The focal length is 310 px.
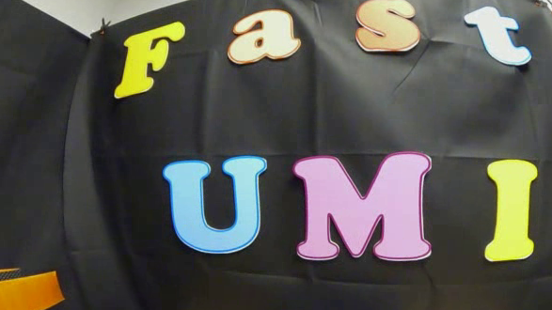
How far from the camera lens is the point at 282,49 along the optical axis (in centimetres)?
86.9

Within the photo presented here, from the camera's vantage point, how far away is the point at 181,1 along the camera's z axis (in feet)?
3.376

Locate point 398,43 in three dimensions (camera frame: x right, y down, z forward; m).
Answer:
(0.352, -0.391, 0.792)

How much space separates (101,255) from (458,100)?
48.37 inches

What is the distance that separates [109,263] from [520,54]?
1582 mm

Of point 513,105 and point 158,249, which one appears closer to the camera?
point 513,105

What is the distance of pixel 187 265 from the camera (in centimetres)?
84.7

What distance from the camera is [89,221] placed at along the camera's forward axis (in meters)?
0.830

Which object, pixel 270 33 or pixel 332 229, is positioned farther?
pixel 270 33

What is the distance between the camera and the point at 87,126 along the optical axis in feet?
2.939

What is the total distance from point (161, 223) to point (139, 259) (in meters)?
0.185

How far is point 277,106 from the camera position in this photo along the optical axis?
33.31 inches

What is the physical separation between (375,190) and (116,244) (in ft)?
2.820

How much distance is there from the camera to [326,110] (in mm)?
805

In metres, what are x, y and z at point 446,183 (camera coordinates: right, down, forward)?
(0.439, 0.073, 0.687)

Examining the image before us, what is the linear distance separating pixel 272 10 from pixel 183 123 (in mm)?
511

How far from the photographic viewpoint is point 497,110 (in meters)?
0.684

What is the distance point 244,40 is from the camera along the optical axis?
2.977ft

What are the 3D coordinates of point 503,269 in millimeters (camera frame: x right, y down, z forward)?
(631, 337, 598)

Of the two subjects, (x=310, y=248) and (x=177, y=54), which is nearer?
(x=310, y=248)

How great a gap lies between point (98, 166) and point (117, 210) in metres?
0.184
